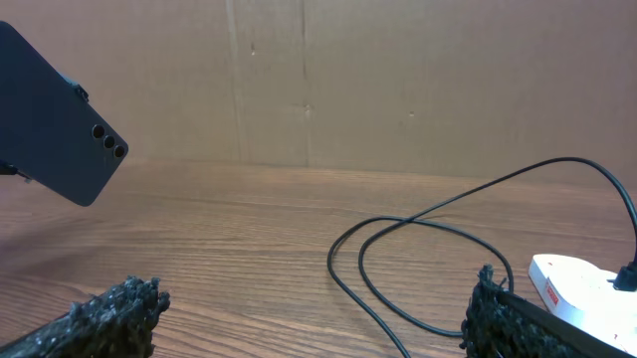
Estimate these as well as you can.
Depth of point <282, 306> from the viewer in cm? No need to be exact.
33 cm.
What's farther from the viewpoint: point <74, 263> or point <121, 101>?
Point <121, 101>.
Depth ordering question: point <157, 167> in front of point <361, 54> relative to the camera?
Nope.
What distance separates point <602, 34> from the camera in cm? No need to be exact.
46 cm.
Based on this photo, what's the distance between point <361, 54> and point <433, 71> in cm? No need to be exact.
12 cm.
